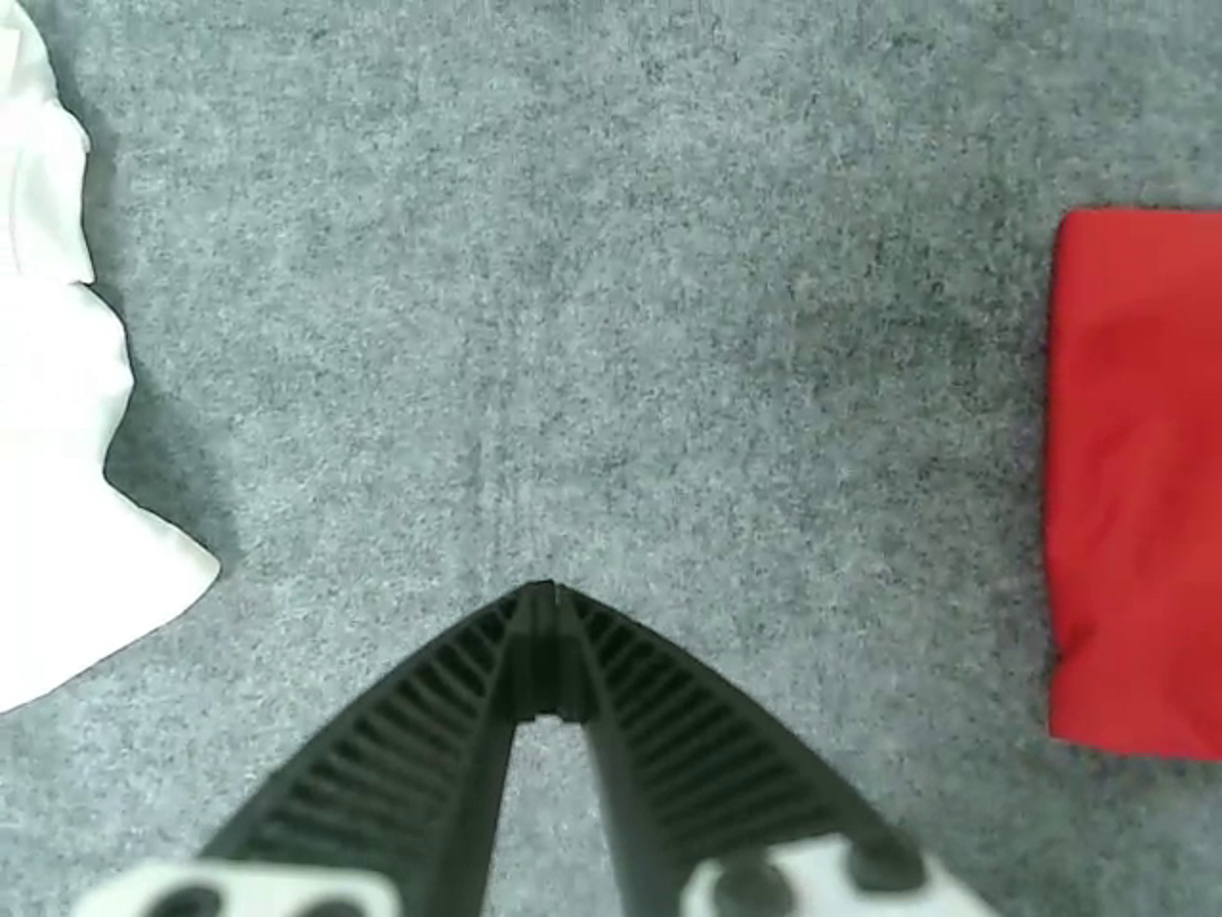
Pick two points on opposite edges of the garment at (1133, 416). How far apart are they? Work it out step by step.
Actual span ≈ 15.0 cm
Edges: (1133, 211), (1133, 751)
Span in the image = 751 - 211 = 540 px
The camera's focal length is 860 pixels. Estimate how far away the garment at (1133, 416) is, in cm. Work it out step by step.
Depth = focal length · actual span / span in the image = 860 · 15.0 / 540 = 23.9 cm
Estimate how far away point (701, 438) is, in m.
0.258
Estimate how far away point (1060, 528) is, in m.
0.244
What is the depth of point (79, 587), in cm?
25.3
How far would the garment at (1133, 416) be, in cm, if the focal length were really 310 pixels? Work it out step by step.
Depth = focal length · actual span / span in the image = 310 · 15.0 / 540 = 8.6 cm
